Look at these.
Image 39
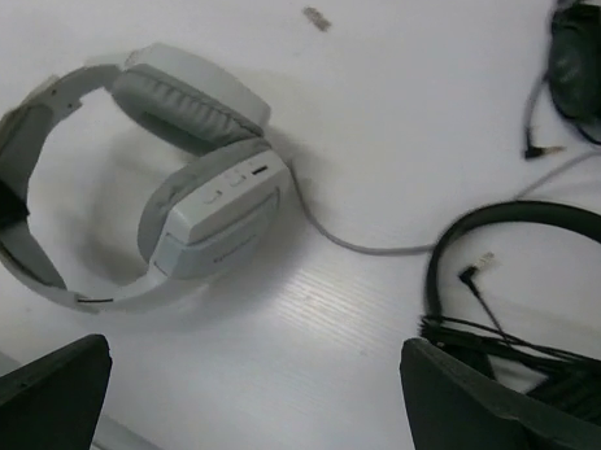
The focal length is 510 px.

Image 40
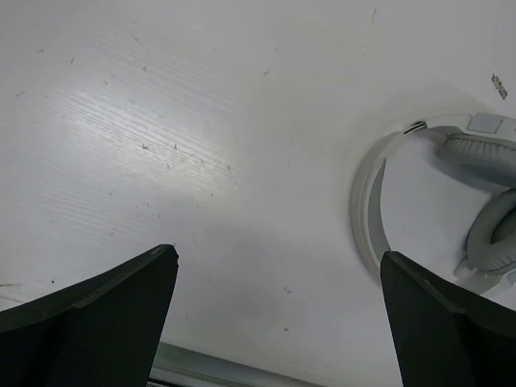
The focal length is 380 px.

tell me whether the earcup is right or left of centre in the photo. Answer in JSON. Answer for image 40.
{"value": "right"}

